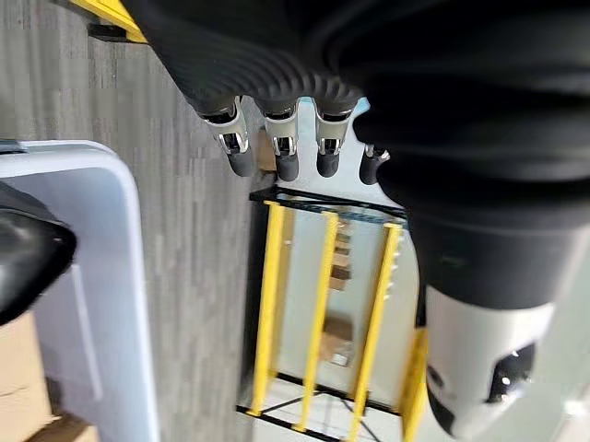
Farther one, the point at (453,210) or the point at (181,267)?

point at (181,267)

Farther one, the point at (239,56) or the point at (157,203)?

point at (157,203)

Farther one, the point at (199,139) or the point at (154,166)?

point at (199,139)

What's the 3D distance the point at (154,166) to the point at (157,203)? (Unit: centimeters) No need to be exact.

11

